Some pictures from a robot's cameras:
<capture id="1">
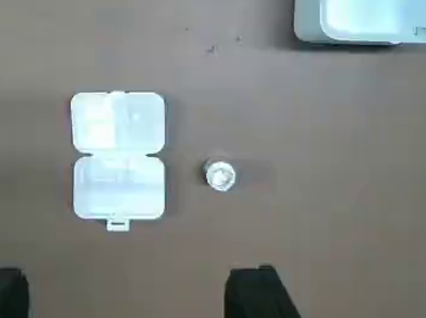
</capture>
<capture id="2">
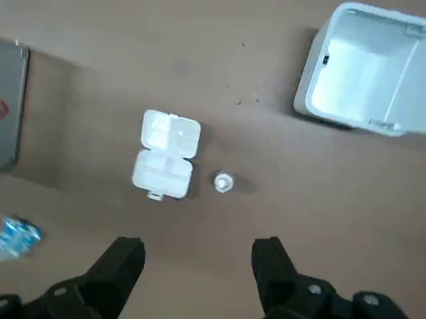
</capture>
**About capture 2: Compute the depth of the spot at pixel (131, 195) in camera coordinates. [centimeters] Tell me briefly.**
The spot at pixel (131, 195) sits 53.9 cm from the camera.

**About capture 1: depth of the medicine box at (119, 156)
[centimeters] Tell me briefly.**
Relative to the camera, the medicine box at (119, 156) sits at a depth of 56.4 cm.

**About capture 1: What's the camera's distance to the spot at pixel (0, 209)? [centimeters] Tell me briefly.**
Relative to the camera, the spot at pixel (0, 209) sits at a depth of 57.6 cm.

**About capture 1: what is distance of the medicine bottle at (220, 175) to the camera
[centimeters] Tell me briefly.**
The medicine bottle at (220, 175) is at a depth of 54.6 cm.

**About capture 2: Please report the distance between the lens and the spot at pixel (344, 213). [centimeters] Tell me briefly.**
The range from the camera to the spot at pixel (344, 213) is 49.9 cm.

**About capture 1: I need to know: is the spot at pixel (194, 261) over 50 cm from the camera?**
Yes

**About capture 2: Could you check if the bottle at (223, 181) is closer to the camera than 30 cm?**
No

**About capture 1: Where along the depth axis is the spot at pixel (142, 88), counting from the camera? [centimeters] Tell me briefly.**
The distance from the camera to the spot at pixel (142, 88) is 56.4 cm.

